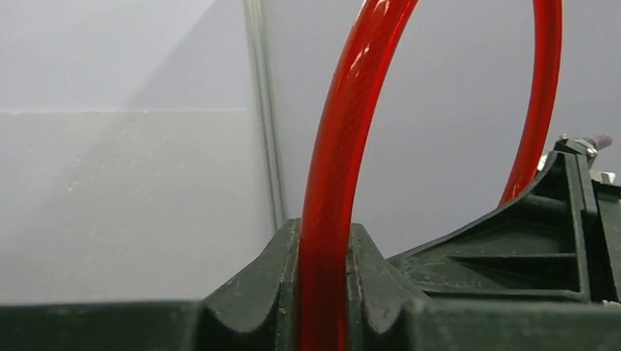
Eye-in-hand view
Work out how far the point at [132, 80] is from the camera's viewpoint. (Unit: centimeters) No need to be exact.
Maybe 82 centimeters.

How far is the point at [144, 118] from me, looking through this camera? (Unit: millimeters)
835 millimeters or so.

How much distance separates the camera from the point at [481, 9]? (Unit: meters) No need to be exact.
Roughly 0.74 meters from the viewpoint.

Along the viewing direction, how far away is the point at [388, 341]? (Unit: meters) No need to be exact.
I'd estimate 0.04 meters.

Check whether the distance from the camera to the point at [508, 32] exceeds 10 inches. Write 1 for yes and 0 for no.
1

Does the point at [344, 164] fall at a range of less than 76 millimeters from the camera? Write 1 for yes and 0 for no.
0

